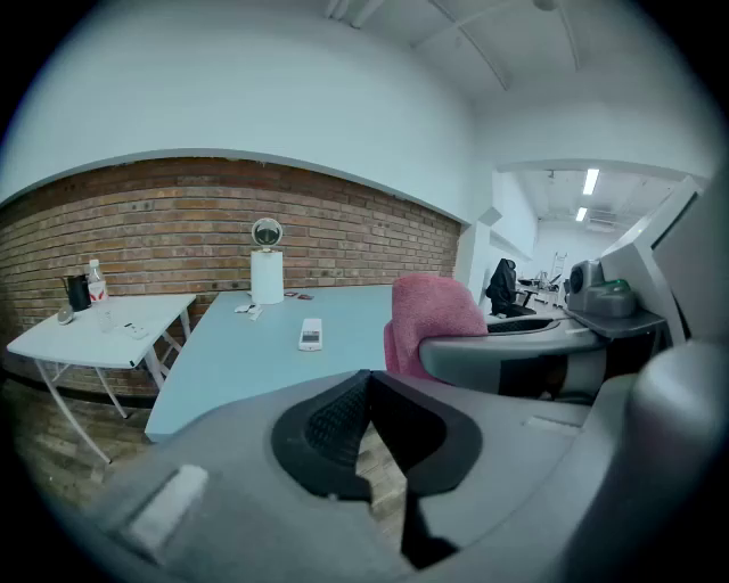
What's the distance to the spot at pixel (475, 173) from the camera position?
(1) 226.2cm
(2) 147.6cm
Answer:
(2)
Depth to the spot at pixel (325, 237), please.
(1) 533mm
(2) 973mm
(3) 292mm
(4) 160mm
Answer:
(2)
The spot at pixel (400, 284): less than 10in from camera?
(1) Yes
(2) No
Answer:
(1)
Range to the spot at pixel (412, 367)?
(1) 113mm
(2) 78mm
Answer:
(1)
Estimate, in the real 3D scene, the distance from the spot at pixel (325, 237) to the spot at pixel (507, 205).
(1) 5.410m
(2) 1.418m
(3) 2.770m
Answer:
(3)
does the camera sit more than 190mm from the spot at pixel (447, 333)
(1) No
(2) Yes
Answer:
(1)
